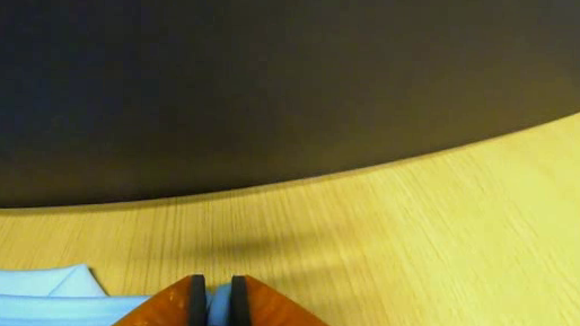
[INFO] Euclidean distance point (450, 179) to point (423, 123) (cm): 4.9
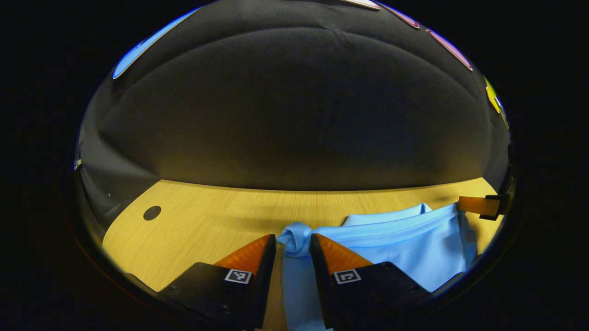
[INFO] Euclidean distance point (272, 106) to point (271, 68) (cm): 5.0
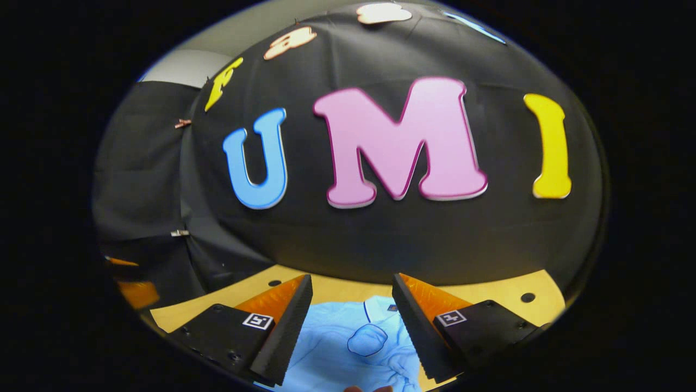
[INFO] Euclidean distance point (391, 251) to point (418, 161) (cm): 25.9
